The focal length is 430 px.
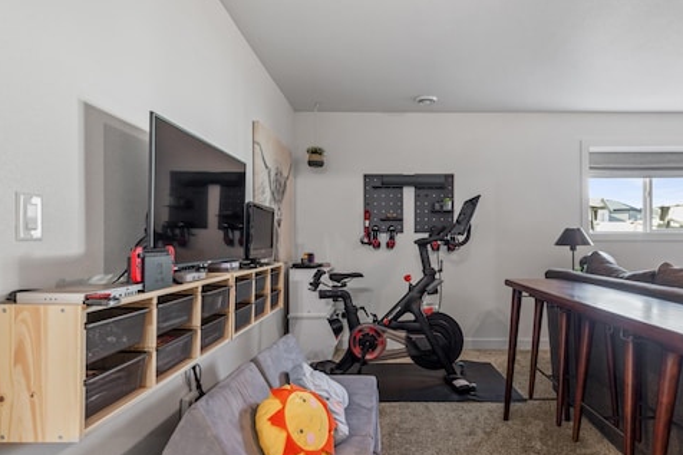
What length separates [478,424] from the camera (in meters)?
2.47

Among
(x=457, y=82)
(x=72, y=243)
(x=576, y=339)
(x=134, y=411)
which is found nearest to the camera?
(x=72, y=243)

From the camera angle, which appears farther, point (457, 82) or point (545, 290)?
point (457, 82)

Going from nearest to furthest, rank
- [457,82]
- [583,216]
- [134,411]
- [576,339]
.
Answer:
[134,411] → [576,339] → [457,82] → [583,216]

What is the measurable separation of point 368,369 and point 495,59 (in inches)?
103

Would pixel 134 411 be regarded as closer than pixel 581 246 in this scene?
Yes

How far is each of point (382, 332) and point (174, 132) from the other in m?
2.28

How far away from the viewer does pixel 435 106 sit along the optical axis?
4175 millimetres

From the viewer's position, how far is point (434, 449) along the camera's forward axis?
7.21ft

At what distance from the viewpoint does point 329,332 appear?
371 centimetres

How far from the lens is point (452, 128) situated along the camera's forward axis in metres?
4.34

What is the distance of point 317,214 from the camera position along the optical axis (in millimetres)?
4446

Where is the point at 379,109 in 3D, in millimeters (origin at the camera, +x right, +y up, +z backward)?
(399, 1184, -4340)

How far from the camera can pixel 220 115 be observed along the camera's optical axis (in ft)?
8.12

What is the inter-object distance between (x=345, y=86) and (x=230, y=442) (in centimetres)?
306

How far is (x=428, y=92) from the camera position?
378cm

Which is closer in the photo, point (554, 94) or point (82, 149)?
point (82, 149)

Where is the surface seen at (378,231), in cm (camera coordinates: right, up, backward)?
(38, -4, -432)

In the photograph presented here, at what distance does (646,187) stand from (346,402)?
4.15 m

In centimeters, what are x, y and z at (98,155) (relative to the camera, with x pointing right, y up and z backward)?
(-74, 22, -143)

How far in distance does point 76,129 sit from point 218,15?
1.41 m

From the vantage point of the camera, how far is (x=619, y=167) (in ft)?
13.9

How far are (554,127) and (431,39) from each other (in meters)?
2.21
